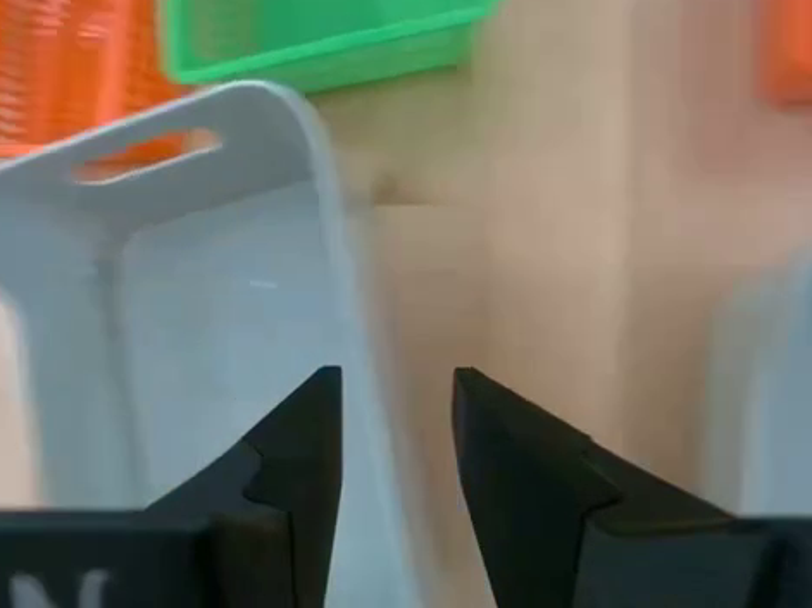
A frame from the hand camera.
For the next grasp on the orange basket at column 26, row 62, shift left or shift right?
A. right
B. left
B.
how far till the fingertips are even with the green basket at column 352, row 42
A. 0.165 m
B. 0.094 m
B.
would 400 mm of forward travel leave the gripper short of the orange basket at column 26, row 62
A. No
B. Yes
A.
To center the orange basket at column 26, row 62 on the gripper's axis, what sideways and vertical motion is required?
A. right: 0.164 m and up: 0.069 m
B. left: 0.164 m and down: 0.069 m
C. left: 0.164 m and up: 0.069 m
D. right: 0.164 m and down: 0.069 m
C.
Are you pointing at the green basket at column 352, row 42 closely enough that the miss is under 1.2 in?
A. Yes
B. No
B.
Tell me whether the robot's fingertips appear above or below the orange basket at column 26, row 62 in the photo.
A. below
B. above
A.
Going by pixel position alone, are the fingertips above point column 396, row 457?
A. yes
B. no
A.
